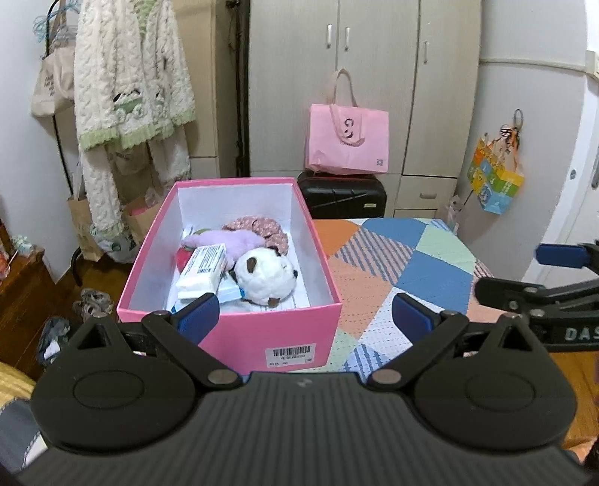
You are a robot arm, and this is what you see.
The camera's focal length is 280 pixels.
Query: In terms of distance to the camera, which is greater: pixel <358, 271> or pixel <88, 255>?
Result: Pixel <88, 255> is the farther one.
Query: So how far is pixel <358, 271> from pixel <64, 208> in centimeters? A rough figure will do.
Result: That's roughly 143 cm.
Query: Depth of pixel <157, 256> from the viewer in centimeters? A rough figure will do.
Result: It's about 32 cm away.
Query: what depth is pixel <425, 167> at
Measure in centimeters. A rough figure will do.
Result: The camera is 122 cm from pixel <425, 167>.
